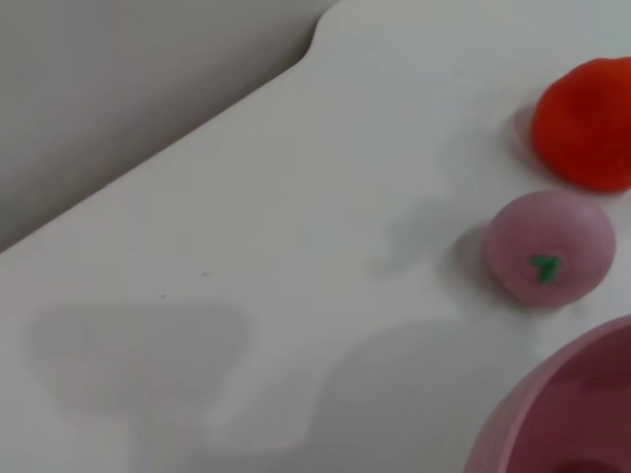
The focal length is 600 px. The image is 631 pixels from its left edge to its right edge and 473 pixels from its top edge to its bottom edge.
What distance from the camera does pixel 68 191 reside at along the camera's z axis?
359 millimetres

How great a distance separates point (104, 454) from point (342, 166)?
20.4 centimetres

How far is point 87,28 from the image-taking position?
0.287m

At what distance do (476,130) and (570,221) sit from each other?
0.106 metres

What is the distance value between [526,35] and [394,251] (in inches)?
8.55

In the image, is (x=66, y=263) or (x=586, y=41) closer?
(x=66, y=263)

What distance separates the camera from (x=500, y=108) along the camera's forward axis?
404 mm

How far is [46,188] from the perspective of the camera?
34.3cm

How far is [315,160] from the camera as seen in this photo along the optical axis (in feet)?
1.202

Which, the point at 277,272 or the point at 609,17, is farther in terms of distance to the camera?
the point at 609,17

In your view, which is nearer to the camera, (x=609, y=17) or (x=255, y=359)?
(x=255, y=359)

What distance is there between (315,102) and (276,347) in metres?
0.168

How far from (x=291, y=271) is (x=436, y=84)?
0.176 meters

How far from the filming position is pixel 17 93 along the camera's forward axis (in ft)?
0.928

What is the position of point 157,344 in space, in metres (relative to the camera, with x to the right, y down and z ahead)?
(-0.075, 0.052, 0.299)

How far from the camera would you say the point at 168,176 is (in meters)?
0.350

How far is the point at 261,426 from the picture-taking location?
0.284 metres

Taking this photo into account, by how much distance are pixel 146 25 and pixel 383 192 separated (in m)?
0.160

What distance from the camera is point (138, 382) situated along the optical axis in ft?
0.947

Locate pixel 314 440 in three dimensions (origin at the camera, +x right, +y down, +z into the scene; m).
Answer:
(0.002, 0.095, 0.283)

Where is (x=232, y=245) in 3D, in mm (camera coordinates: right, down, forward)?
(-42, 4, 331)
